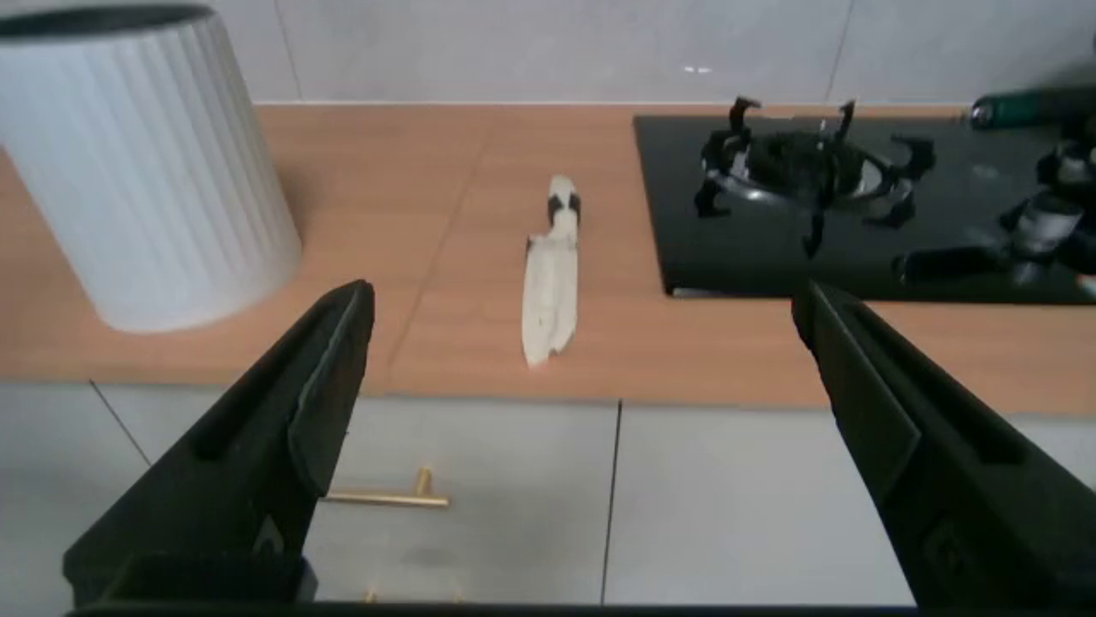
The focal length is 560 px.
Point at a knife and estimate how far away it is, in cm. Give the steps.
Position in the image: (552, 288)
Endpoints: (524, 270), (577, 272)
Span in the image = √((577 − 524)² + (272 − 270)²) = 53 px
Real span ≈ 3.9 cm
Depth = focal length × real span ÷ span in the image = 560 × 3.9 ÷ 53 = 41.2 cm
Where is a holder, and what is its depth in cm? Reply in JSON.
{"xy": [146, 163], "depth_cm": 35.7}
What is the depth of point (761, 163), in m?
0.55
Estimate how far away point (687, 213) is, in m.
0.49
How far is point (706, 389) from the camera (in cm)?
35.4
